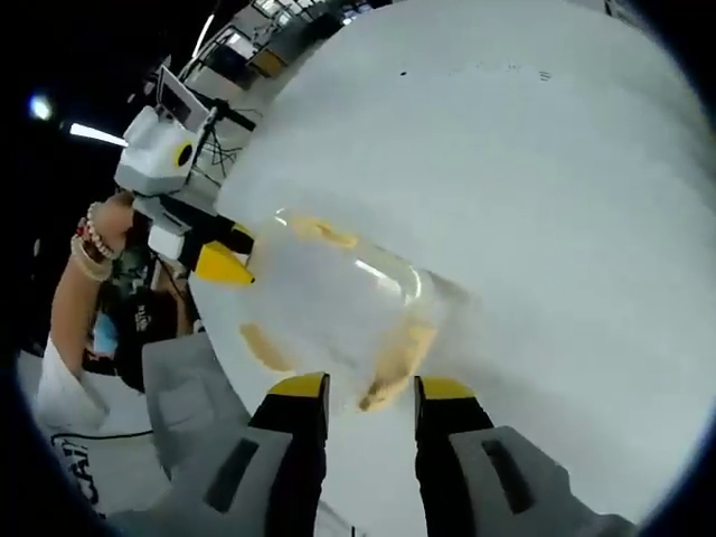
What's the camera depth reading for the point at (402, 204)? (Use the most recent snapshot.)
About 8.7 inches

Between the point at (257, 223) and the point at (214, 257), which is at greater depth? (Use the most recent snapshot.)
The point at (257, 223)

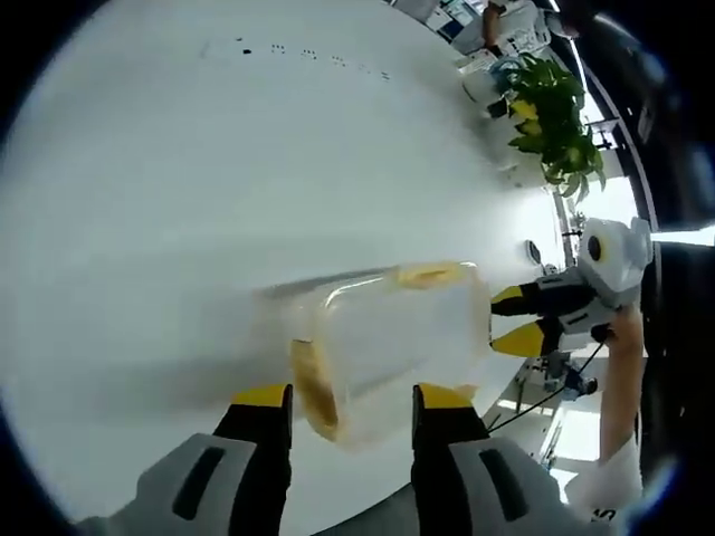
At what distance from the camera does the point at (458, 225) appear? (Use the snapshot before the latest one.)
About 7.3 inches

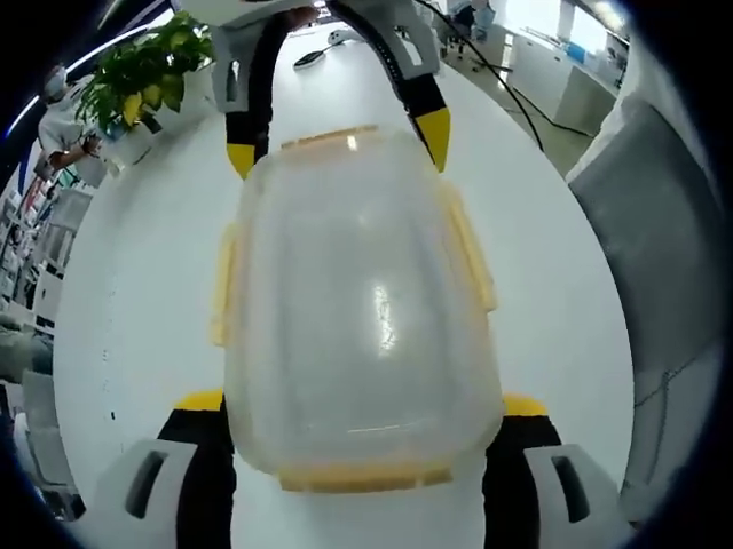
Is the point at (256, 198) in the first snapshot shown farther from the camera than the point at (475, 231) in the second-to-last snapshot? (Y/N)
Y

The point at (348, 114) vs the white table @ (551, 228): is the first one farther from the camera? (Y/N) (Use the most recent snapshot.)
Y

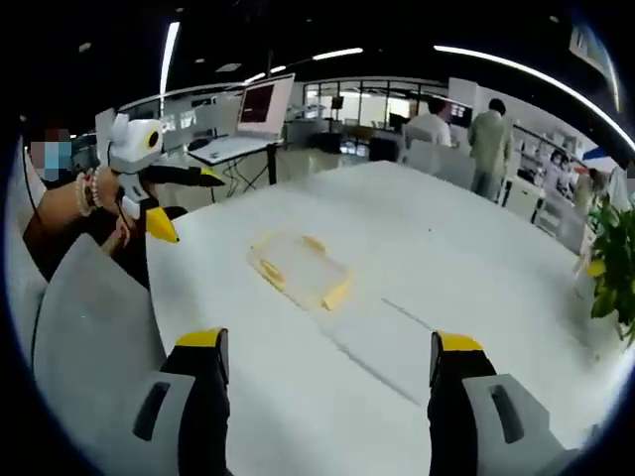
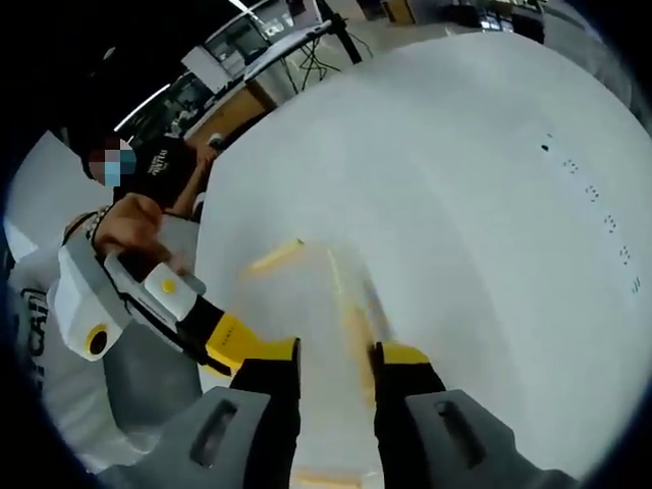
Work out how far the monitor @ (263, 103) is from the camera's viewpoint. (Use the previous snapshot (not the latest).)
About 25.4 inches

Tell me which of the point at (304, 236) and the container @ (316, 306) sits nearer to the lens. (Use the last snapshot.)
The container @ (316, 306)

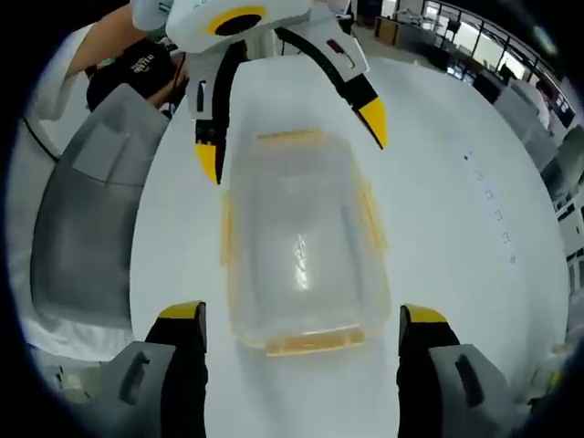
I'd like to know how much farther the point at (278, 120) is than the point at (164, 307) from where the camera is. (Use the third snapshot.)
About 3.4 inches

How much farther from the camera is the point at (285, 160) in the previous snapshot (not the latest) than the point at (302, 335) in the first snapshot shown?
3.4 inches

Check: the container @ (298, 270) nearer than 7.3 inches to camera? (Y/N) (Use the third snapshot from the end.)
N

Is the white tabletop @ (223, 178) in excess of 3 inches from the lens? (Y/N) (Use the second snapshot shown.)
Y

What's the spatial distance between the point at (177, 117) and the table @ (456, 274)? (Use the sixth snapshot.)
About 22.8 inches

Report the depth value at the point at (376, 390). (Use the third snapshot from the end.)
About 7.5 inches

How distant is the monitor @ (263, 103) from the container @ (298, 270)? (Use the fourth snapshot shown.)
About 26.3 inches

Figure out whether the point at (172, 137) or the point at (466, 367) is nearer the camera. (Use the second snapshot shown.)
The point at (172, 137)

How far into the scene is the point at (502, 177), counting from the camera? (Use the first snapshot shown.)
About 6.7 inches

